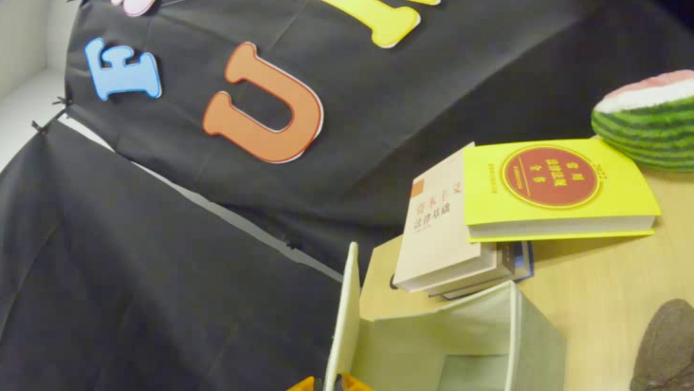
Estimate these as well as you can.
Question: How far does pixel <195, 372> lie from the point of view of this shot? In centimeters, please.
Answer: Roughly 63.9cm.

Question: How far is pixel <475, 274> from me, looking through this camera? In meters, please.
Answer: I'd say 0.382m.

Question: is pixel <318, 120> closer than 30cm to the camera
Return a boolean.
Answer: false

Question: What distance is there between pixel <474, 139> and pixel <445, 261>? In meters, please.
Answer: 0.338m

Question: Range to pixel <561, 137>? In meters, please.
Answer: I'd estimate 0.508m.

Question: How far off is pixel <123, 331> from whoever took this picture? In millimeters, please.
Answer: Approximately 598mm.

